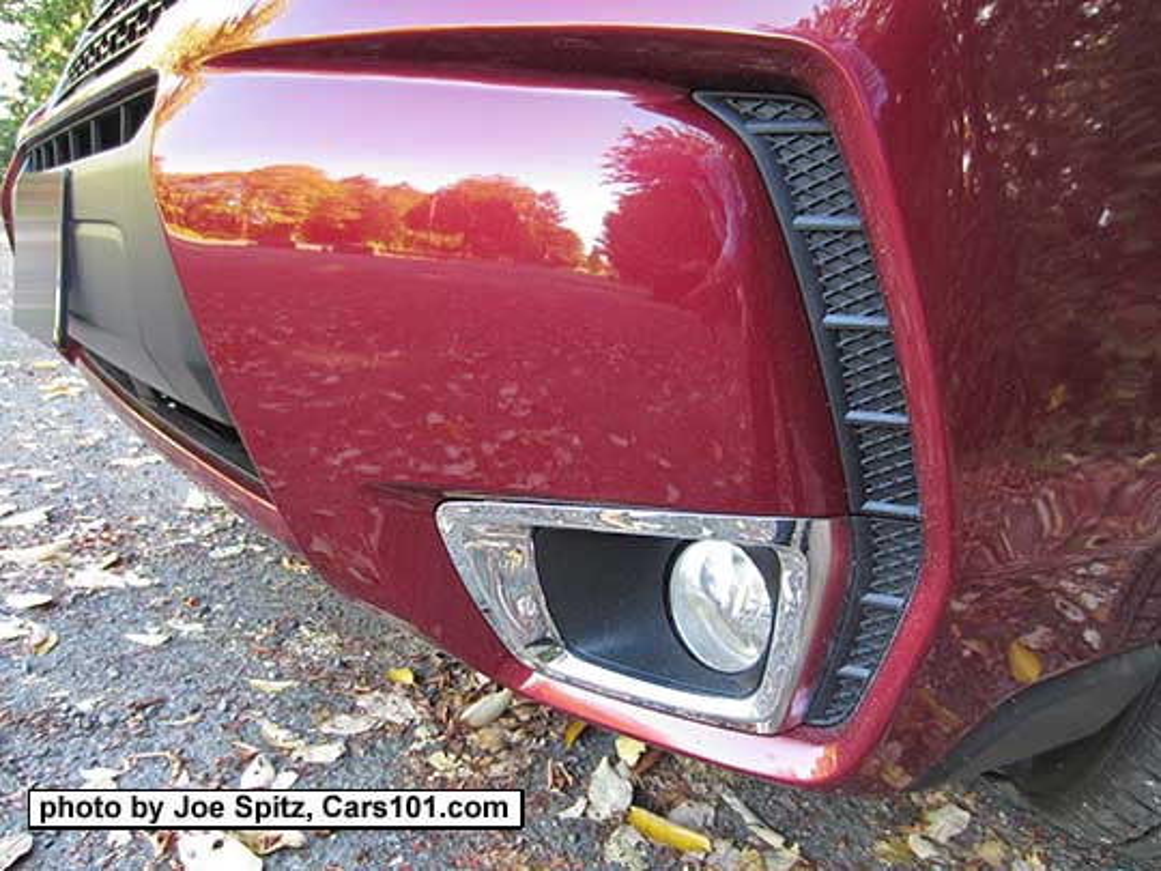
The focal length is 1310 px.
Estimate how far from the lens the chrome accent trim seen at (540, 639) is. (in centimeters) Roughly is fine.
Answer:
About 86 cm.
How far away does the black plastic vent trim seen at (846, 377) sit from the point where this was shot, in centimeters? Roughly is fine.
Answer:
About 71 cm.
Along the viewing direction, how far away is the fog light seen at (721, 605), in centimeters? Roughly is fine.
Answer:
About 83 cm.
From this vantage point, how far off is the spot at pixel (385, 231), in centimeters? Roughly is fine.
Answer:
About 77 cm.
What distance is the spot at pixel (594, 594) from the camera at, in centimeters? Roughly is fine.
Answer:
About 85 cm.
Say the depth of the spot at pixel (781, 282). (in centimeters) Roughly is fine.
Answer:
About 70 cm.
